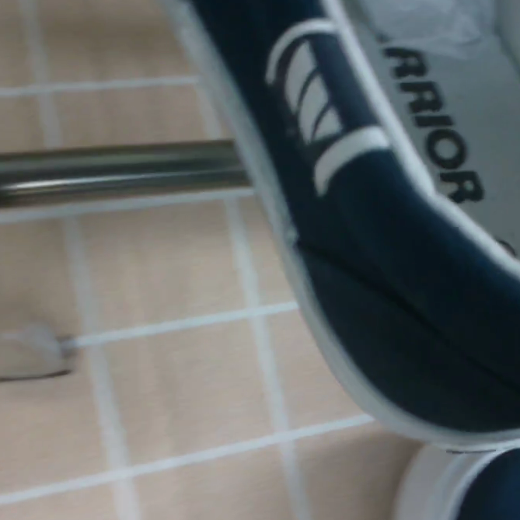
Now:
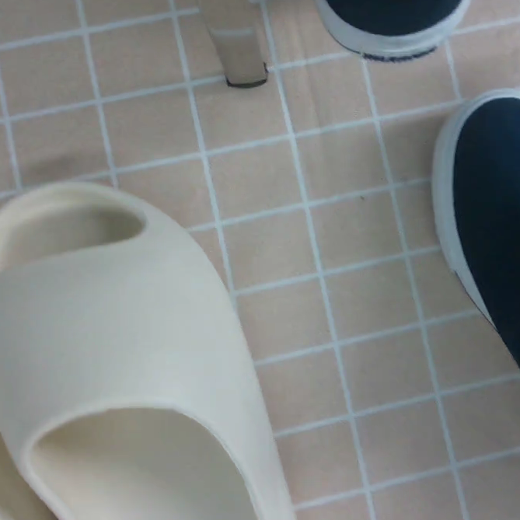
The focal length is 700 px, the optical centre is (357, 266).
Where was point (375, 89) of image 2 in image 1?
[288, 380]
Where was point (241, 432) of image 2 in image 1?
out of view
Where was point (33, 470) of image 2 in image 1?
out of view
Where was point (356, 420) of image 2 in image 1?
out of view
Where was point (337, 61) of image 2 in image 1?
[221, 327]
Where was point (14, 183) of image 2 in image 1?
out of view
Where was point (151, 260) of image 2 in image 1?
out of view
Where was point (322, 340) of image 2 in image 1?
out of view
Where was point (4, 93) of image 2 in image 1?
out of view
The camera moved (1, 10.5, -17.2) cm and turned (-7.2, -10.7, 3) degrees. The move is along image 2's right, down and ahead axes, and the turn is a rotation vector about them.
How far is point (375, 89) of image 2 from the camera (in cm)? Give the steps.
In image 1: (288, 380)
Lens distortion: small
Without the rotation = (288, 380) rotated by (7.2, 10.7, -3) degrees = (423, 291)
Disparity in y = 291 - 89 = 202 px
Pixels from centre = 291 - 266 = 25 px
Depth = (focal length * move down - pixels from centre * move ahead) / disparity = (700 * 10.5 - 25 * (-17.2)) / 202 = (7350 - (-430)) / 202 = 7780 / 202 = 38.5 cm
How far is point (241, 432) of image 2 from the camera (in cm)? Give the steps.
In image 1: out of view, so can't triangulate
Estimated depth: about 32.3 cm
